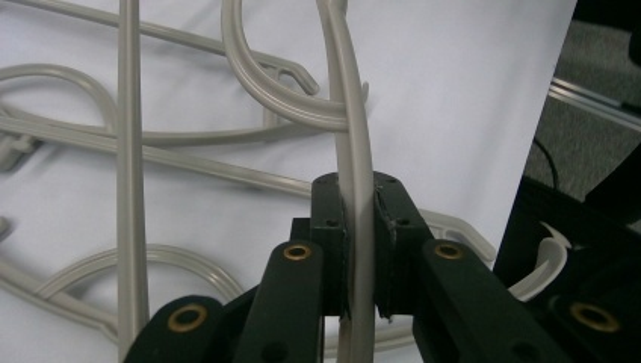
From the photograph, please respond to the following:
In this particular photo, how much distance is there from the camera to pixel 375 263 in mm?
86

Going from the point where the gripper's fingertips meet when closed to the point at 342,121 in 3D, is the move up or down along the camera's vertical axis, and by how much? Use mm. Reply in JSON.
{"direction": "up", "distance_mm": 24}

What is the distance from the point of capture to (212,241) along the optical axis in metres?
0.191

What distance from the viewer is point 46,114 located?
0.741 feet

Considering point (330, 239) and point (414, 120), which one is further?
point (414, 120)

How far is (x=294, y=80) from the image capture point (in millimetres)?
243

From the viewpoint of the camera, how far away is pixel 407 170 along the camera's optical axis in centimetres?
21.6

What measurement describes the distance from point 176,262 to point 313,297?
151mm

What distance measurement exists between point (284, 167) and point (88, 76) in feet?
0.507

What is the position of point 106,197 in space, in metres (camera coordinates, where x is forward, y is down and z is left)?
(0.201, 0.011, 0.132)

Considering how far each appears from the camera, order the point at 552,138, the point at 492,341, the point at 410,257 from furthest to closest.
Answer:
the point at 552,138 → the point at 410,257 → the point at 492,341

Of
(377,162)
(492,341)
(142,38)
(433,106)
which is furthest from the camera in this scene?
(142,38)

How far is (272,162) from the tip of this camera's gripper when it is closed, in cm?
11.3

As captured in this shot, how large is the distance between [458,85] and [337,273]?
0.225 metres

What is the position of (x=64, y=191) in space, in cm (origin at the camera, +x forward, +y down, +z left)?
(20.1, 0.7, 15.9)

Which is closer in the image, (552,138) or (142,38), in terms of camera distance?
(142,38)

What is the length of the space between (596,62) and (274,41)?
1.368 m

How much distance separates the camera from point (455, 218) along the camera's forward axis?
0.644 ft

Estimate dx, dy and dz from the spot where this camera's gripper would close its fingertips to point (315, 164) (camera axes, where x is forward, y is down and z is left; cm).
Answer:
(10.4, -1.7, 1.4)

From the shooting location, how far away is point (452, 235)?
19.3cm

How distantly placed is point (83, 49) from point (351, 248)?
285 mm

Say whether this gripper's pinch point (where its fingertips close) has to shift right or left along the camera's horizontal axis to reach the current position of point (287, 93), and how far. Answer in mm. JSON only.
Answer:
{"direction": "left", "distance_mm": 20}

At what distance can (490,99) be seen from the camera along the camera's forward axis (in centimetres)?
24.6

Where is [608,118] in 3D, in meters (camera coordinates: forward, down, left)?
(1.032, -0.196, -0.919)

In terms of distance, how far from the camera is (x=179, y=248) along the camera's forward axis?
7.29 inches

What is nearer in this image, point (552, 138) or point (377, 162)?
point (377, 162)

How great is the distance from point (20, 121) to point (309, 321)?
0.258 metres
